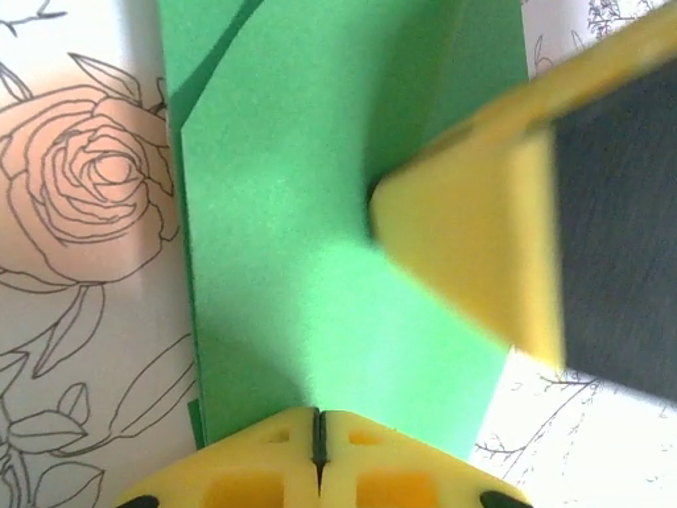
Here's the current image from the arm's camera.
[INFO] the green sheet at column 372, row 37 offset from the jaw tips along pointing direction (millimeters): 31
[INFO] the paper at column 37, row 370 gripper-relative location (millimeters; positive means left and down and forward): (37, -29, -17)
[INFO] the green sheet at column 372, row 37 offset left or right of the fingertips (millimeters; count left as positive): -10
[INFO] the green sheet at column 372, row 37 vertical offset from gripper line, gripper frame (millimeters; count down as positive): -66
